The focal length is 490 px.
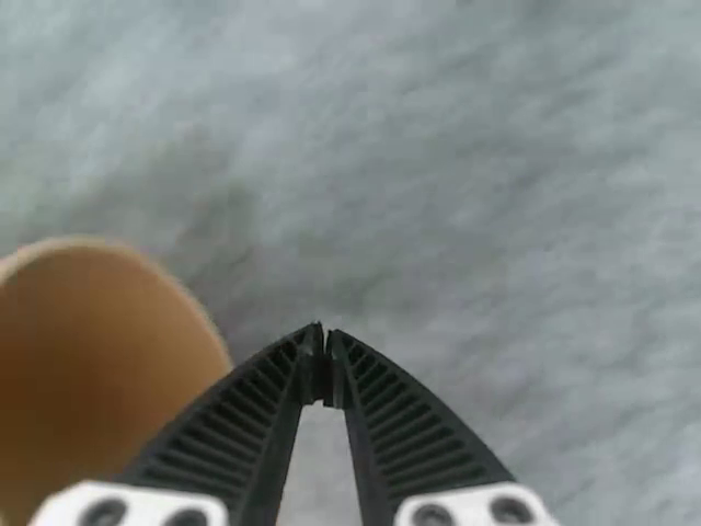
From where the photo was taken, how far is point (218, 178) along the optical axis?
0.129m

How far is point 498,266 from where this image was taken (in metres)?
0.130

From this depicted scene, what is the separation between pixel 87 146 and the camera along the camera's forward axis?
129 mm

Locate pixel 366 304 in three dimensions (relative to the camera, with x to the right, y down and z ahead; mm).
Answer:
(1, 11, 133)

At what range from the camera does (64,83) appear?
0.127m

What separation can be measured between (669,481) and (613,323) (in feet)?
0.166

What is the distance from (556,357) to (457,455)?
2.37 inches

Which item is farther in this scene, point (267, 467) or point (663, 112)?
point (663, 112)

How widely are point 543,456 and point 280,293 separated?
3.40 inches

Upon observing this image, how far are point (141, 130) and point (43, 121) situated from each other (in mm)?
26

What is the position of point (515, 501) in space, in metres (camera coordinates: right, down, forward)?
(0.023, 0.036, 0.075)

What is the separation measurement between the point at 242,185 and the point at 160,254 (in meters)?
0.029

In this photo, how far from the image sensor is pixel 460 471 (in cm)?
8.3

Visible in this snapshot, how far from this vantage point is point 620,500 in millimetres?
141

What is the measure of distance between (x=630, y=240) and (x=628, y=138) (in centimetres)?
2.6

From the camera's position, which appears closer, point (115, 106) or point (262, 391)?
point (262, 391)

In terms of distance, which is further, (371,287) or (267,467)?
(371,287)

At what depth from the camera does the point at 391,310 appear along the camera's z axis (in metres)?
0.133

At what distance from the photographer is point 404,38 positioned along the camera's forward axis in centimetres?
12.2

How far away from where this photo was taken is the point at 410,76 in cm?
12.3

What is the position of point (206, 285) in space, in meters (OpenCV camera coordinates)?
(-0.042, 0.006, 0.133)
